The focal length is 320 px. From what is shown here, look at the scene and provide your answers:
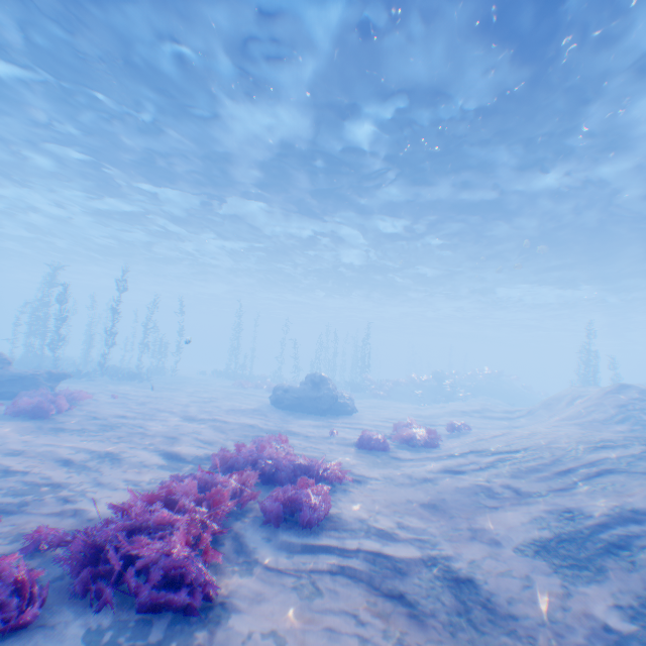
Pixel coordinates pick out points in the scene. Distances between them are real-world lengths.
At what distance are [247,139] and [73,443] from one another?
1387cm

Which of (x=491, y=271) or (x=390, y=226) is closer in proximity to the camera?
(x=390, y=226)

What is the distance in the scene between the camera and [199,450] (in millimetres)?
8852

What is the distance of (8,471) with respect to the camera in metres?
6.22

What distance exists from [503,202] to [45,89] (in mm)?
22247

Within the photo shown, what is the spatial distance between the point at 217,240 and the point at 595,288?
3580cm

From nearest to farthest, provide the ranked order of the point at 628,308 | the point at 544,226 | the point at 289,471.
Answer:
the point at 289,471, the point at 544,226, the point at 628,308

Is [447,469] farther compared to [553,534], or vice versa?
[447,469]

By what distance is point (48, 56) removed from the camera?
1180 cm

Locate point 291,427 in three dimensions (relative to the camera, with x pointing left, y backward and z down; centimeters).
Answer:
(131, -1330, 430)

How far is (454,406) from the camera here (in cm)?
2150

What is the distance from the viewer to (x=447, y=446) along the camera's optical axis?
437 inches

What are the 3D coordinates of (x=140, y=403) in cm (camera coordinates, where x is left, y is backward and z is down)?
(846, -1500, 373)

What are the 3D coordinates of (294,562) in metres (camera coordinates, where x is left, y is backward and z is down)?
(0.39, -4.39, 3.26)

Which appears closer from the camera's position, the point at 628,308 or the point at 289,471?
the point at 289,471

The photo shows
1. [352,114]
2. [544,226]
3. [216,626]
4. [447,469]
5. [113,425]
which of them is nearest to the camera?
[216,626]

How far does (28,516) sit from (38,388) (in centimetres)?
1182

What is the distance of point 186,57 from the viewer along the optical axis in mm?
11227

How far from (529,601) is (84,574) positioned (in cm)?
502

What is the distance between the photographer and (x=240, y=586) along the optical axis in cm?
382

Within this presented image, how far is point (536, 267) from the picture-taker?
1075 inches

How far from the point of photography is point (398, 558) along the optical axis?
4730mm

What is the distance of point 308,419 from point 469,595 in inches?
470
